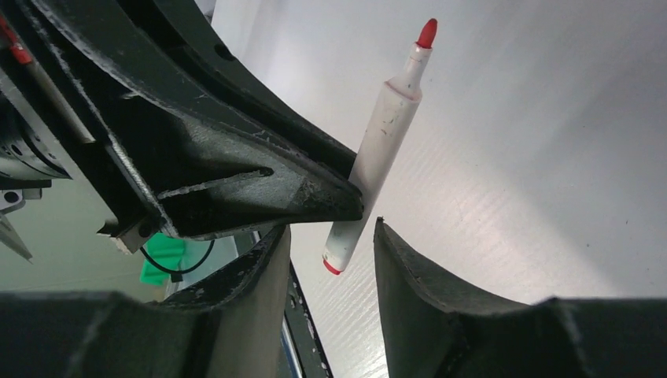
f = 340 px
Tell me if the spot at pixel column 390, row 160 is nearer to the camera than 300 mm. Reply YES or NO.
YES
How far does the spot at pixel column 187, row 17 sit from the spot at pixel column 232, row 37 (mm)?
429 mm
What is the Euclidean distance between the spot at pixel column 241, row 244 and the spot at pixel column 390, row 160 (mm)?
389 mm
Estimate how far from the lens the spot at pixel column 594, row 106 is. Give it in mm.
136 mm
Report the depth value at the spot at pixel column 108, row 157. Give it in mm.
131 mm
How far is it from the spot at pixel column 108, row 157 over to the spot at pixel column 264, row 176 (mm)?
63 mm
Compare the spot at pixel column 187, row 17 with the spot at pixel column 232, row 37: which one is closer to the camera?
The spot at pixel column 187, row 17
